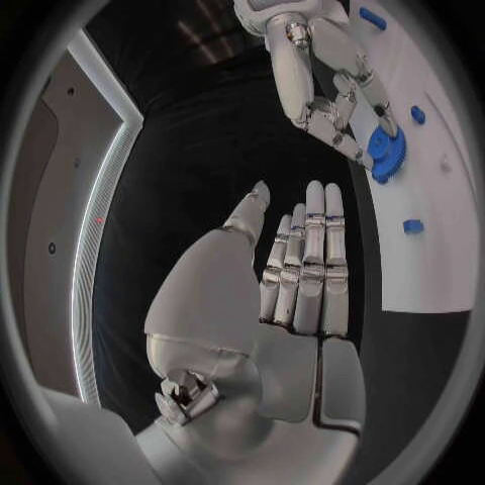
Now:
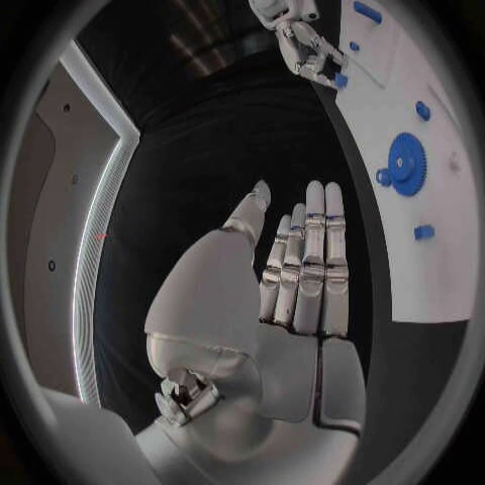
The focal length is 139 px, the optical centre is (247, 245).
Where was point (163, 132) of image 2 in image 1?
[166, 119]
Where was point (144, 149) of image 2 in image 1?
[147, 134]
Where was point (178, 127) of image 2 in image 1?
[182, 114]
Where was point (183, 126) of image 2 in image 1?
[187, 114]
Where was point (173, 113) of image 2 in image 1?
[177, 100]
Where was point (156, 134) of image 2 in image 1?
[159, 120]
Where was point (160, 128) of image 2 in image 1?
[163, 114]
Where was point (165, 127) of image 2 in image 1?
[168, 114]
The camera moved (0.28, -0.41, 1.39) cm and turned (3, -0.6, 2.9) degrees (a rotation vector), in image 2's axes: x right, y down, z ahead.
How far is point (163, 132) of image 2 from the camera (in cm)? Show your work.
In image 1: (166, 119)
Lens distortion: too large to triangulate
Estimated depth ≈ 106.7 cm
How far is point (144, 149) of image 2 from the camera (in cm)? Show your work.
In image 1: (147, 134)
Lens distortion: too large to triangulate
Estimated depth ≈ 104.1 cm
